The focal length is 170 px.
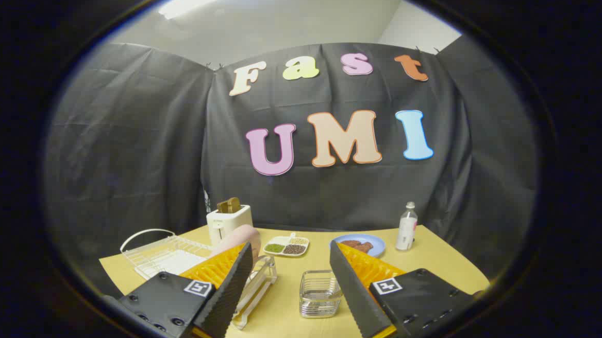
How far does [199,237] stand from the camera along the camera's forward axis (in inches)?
24.32

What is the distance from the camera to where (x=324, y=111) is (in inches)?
34.97

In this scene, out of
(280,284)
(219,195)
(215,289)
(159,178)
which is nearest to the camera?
(215,289)

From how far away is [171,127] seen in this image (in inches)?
33.00

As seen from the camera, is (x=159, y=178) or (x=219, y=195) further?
(x=219, y=195)

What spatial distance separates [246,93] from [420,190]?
4.152 feet

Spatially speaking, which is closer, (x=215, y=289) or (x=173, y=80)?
(x=215, y=289)

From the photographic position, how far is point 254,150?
3.255ft

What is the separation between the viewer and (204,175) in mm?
1041

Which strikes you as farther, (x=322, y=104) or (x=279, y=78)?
(x=279, y=78)

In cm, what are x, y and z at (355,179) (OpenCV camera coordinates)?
(27.7, 5.7, 81.9)

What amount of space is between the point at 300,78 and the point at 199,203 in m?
1.18

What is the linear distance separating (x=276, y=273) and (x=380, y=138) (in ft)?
2.63

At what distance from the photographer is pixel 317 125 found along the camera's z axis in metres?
0.90

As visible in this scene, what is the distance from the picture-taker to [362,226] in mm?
790

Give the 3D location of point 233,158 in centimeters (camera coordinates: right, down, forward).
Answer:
(-42.4, -8.0, 101.0)

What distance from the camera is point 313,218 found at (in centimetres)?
88.0

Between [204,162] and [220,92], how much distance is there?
63.1 centimetres

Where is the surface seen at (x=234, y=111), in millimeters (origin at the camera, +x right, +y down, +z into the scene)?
(-456, -467, 1046)

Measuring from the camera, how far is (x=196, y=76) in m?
0.98

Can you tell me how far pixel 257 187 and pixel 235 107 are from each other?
2.180ft

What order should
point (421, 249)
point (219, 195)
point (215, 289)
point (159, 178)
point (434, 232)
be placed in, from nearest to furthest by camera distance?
1. point (215, 289)
2. point (421, 249)
3. point (434, 232)
4. point (159, 178)
5. point (219, 195)

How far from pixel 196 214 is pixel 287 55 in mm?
1489
